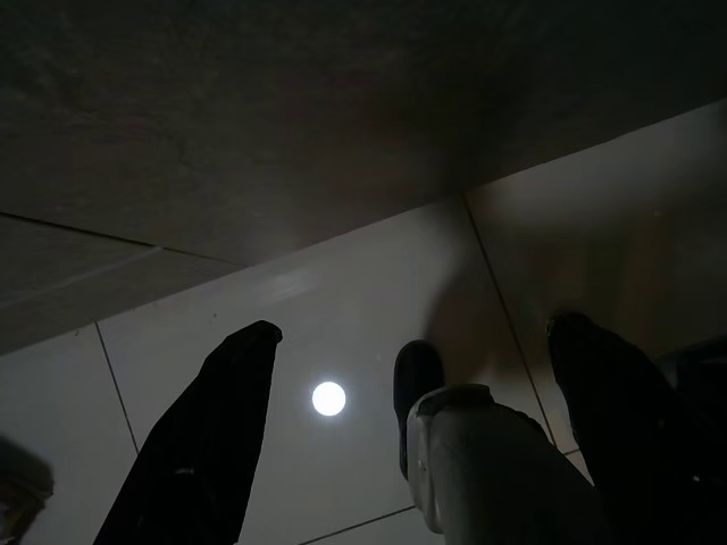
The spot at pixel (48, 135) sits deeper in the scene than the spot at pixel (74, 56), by 0.036m.
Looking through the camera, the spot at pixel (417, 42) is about 0.181m away.
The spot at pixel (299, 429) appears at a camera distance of 0.640m.
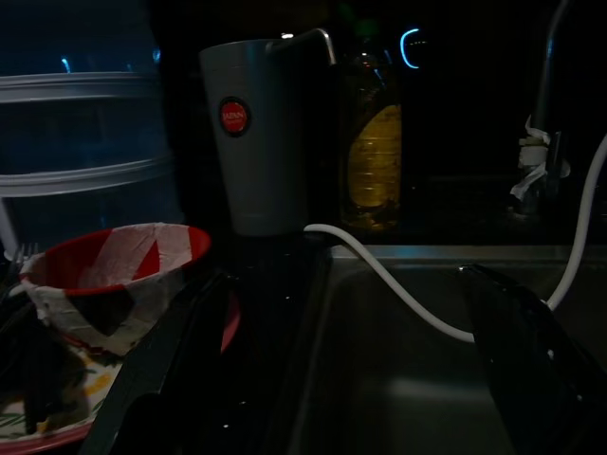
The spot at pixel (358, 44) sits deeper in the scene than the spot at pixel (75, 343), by 0.219m.
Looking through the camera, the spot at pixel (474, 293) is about 0.099m away.
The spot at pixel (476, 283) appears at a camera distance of 0.099m.
